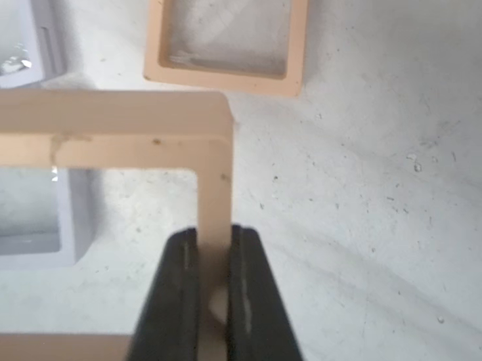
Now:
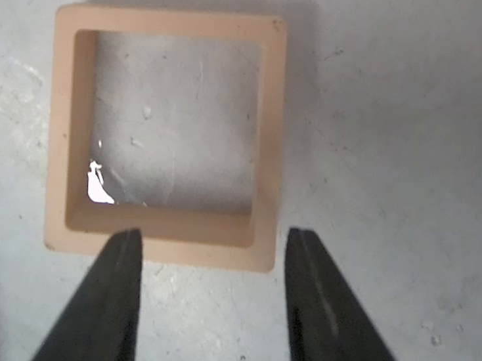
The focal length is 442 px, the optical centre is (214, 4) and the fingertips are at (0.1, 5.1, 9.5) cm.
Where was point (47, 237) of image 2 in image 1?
[145, 72]
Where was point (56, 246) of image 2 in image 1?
[152, 77]
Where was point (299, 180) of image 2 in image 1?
[319, 50]
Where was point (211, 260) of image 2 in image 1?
[257, 93]
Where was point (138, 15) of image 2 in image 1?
out of view
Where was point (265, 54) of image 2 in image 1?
out of view
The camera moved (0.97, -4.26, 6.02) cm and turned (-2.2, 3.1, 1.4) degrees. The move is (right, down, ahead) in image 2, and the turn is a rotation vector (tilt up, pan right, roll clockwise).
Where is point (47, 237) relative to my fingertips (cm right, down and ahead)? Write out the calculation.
Same point in image 1: (145, 72)
Lens distortion: small
Corrected for the turn = (145, 72) rotated by (2.2, -3.1, -1.4) degrees = (122, 57)
Parallax in y = 57 − 237 = -180 px
Pixels from centre = 57 − 4 = 53 px
Depth = (focal length × move down − pixels from centre × move ahead) / parallax = (442 × (-4.26) − 53 × 6.02) / (-180) = (-1882.92 − 319.06) / (-180) = -2201.98 / (-180) = 12.2 cm
Right of the camera ≈ -4.6 cm
Down from the camera ≈ 6.0 cm
From the fingertips = (right, down, depth) − fingertips = (-4.6, 6.0, 12.2) − (0.1, 5.1, 9.5) = (-4.7, 0.9, 2.7) cm
Would the fingertips close on that exact spot? no
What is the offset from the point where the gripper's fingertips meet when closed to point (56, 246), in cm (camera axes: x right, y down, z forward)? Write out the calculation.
Same point in image 1: (152, 77)
Lens distortion: small
Corrected for the turn = (152, 77) rotated by (2.2, -3.1, -1.4) degrees = (129, 62)
Parallax in y = 62 − 246 = -184 px
Pixels from centre = 62 − 4 = 58 px
Depth = (focal length × move down − pixels from centre × move ahead) / parallax = (442 × (-4.26) − 58 × 6.02) / (-184) = (-1882.92 − 349.16) / (-184) = -2232.08 / (-184) = 12.1 cm
Right of the camera ≈ -4.3 cm
Down from the camera ≈ 6.2 cm
From the fingertips = (right, down, depth) − fingertips = (-4.3, 6.2, 12.1) − (0.1, 5.1, 9.5) = (-4.4, 1.1, 2.6) cm
Would the fingertips close on that exact spot? no
